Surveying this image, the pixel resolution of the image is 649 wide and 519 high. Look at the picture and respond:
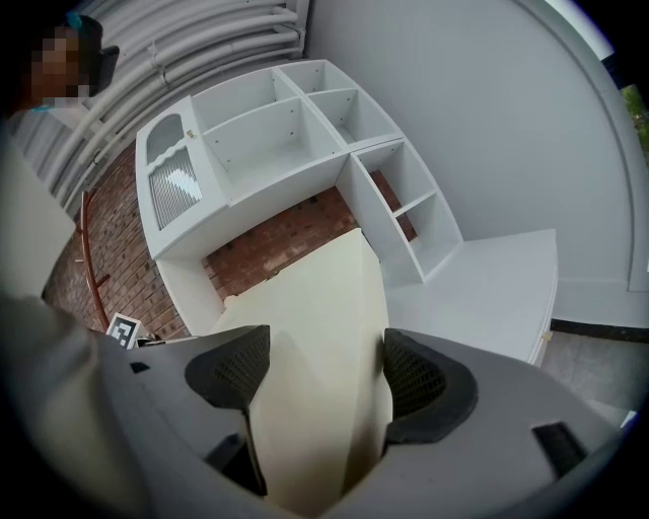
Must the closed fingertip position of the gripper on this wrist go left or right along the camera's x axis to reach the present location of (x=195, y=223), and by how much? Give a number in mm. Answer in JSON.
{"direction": "left", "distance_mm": 355}

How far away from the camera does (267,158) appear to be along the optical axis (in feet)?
2.113

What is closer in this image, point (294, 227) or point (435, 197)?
point (435, 197)

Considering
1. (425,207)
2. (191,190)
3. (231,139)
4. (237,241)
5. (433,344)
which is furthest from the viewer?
(237,241)

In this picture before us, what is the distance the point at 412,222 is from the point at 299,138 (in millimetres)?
711

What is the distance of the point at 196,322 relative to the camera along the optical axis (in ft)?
1.195

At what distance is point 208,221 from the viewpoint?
37.5cm

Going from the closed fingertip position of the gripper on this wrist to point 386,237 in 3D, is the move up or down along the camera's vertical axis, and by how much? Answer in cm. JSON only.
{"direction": "up", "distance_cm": 12.0}

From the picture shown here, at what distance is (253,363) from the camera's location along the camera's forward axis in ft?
0.231

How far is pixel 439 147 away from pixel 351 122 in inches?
18.00

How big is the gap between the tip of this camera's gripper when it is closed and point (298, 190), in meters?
0.532

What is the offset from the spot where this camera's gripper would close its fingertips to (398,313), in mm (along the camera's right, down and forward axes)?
(226, 125, 321)

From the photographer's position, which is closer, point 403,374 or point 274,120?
point 403,374

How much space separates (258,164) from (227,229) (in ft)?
1.207

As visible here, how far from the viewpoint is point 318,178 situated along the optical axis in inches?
21.18

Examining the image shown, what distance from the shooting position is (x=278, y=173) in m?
0.652

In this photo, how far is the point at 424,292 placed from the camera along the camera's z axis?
17.22 inches

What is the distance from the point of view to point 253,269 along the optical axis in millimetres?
678

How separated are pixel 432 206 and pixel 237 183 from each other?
0.874 metres

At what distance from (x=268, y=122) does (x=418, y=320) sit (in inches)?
34.01

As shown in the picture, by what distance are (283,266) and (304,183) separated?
1.244ft

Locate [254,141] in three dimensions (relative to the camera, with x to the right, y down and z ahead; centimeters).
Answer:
(-31.1, -49.3, 53.7)

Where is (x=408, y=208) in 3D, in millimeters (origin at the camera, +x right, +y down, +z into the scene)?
(282, -163, 481)

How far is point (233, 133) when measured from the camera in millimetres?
438

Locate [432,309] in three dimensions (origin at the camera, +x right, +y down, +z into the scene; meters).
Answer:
(0.286, 0.146, 0.353)

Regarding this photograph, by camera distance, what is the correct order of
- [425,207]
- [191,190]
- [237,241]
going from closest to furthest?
[191,190] → [425,207] → [237,241]
